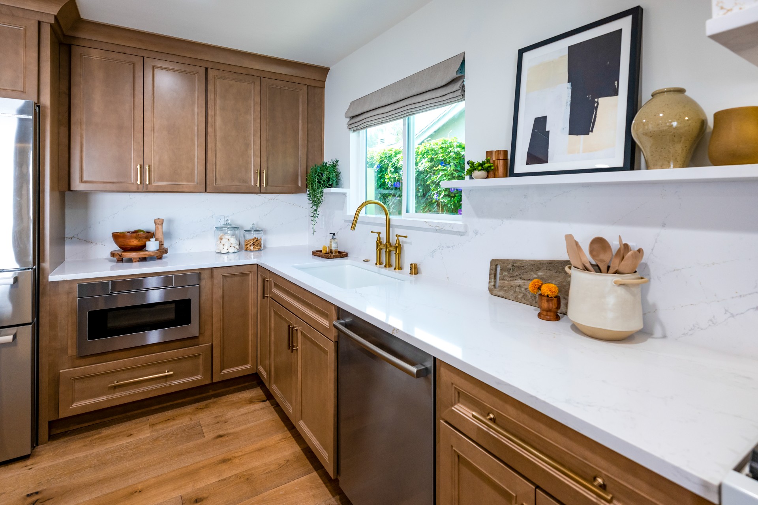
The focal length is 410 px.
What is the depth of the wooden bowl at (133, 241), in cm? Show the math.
Opposite edges: (112, 238), (154, 233)
Actual size parallel to the image plane ~ 28.4 cm
Size in the image = sqrt((154 - 112)**2 + (238 - 233)**2) = 42 px
Distance = focal length * actual size / size in the image = 410 * 28.4 / 42 = 277.2 cm
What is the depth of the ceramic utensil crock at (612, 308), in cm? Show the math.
Opposite edges: (567, 306), (641, 306)
Actual size parallel to the image plane ~ 22.1 cm
Size in the image = 641 - 567 = 74 px
Distance = focal length * actual size / size in the image = 410 * 22.1 / 74 = 122.4 cm
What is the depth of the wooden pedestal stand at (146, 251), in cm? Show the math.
Opposite edges: (111, 251), (168, 251)
Actual size parallel to the image plane ~ 38.1 cm
Size in the image = 168 - 111 = 57 px
Distance = focal length * actual size / size in the image = 410 * 38.1 / 57 = 274.1 cm
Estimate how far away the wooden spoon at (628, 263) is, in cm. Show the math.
Opposite edges: (617, 273), (641, 249)
Actual size parallel to the image plane ~ 10.2 cm
Size in the image = sqrt((641 - 617)**2 + (273 - 249)**2) = 34 px
Distance = focal length * actual size / size in the image = 410 * 10.2 / 34 = 123.0 cm
